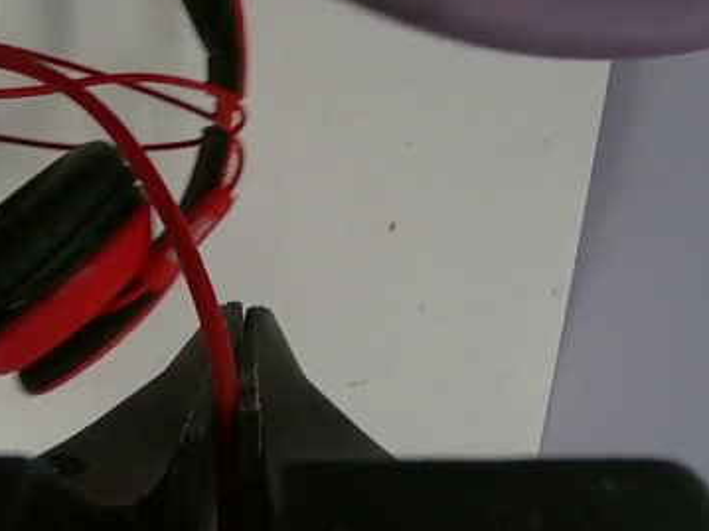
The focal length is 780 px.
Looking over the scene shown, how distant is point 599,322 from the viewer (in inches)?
26.38

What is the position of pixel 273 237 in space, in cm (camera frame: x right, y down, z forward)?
(-4.9, -1.7, 46.1)

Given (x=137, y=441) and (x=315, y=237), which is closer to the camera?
(x=137, y=441)

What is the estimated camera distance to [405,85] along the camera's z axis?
497mm

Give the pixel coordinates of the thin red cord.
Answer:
(184,239)

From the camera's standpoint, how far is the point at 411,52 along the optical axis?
491 mm

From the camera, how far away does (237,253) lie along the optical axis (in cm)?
44.7

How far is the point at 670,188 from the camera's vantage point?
613mm

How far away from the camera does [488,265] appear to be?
59.9 centimetres

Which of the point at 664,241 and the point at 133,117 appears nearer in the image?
the point at 133,117

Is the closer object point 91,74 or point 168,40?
point 91,74

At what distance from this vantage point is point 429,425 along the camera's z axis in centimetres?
60.6

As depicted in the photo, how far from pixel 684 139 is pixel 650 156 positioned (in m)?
0.029

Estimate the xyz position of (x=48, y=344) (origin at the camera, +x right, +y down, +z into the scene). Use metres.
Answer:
(-0.093, 0.024, 0.228)

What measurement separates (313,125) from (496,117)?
0.164 meters

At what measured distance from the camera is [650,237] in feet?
2.064

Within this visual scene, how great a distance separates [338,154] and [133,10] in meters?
0.157

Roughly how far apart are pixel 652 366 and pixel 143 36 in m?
0.471
